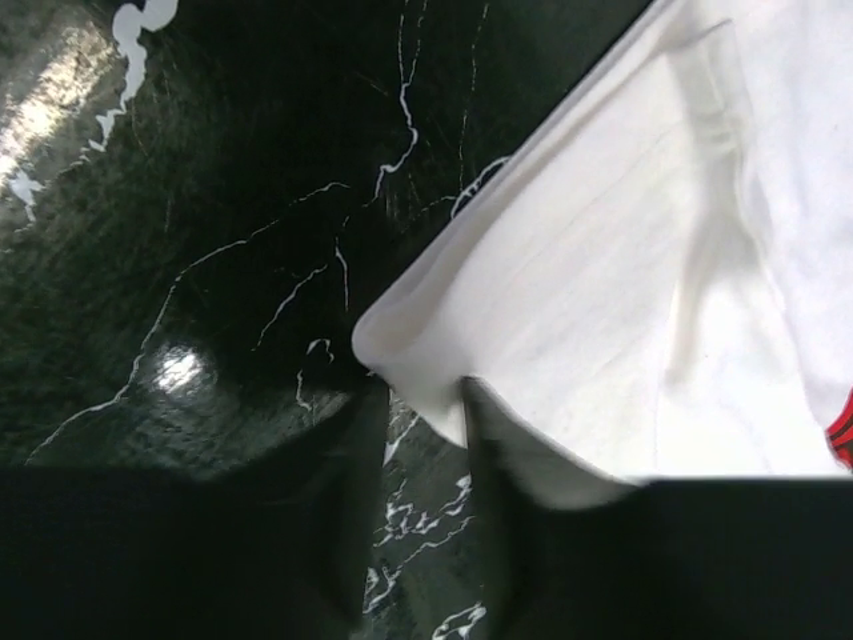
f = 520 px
Question: Check the distance from my fingertips to the white cloth at column 644, row 283.
Options: 0.024 m | 0.079 m | 0.143 m | 0.044 m
Answer: 0.079 m

